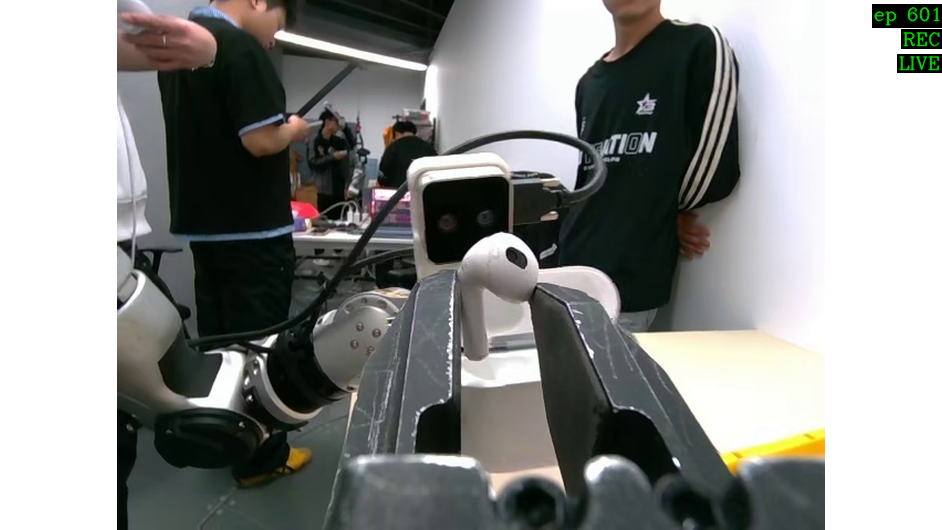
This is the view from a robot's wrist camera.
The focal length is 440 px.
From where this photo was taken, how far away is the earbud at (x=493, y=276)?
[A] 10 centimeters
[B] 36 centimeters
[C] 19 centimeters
A
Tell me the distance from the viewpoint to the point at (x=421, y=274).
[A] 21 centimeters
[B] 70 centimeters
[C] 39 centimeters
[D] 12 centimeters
A
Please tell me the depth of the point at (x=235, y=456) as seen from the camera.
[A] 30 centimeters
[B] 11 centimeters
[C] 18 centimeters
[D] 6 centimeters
A
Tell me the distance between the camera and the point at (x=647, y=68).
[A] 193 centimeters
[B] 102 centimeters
B
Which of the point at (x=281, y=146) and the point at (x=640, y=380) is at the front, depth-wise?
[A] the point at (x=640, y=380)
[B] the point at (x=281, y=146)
A
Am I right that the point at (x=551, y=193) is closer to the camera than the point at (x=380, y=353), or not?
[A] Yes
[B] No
B
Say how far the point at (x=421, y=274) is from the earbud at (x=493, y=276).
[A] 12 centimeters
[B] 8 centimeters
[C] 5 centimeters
A
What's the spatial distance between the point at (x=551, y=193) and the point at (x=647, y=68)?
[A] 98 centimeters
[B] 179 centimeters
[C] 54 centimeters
A
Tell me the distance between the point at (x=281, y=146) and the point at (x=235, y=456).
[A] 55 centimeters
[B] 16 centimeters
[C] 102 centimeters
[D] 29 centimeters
C
